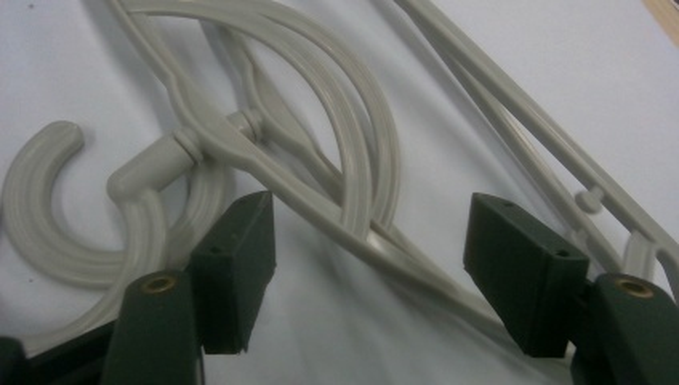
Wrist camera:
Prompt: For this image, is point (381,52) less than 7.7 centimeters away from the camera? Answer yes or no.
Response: No.

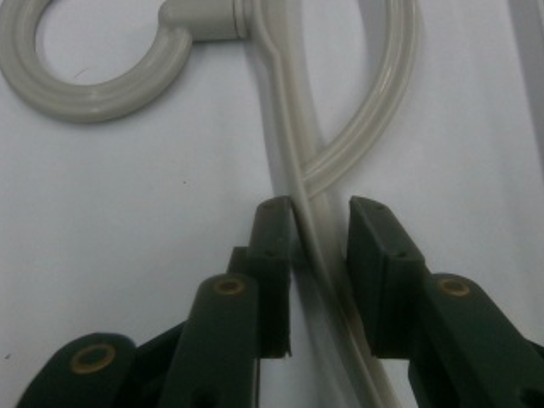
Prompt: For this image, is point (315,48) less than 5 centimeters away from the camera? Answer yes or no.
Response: No.

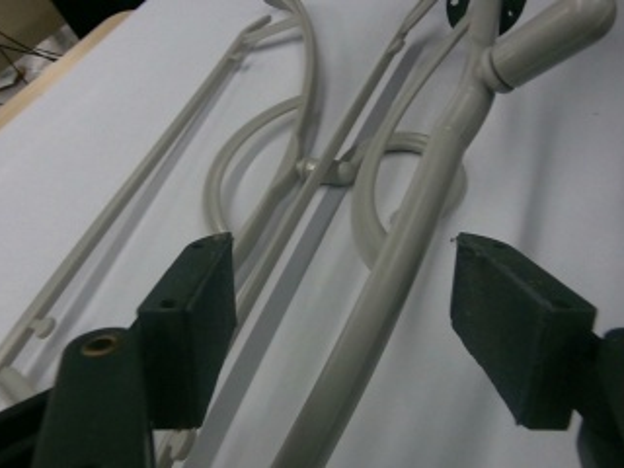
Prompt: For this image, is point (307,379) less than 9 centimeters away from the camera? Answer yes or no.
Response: No.

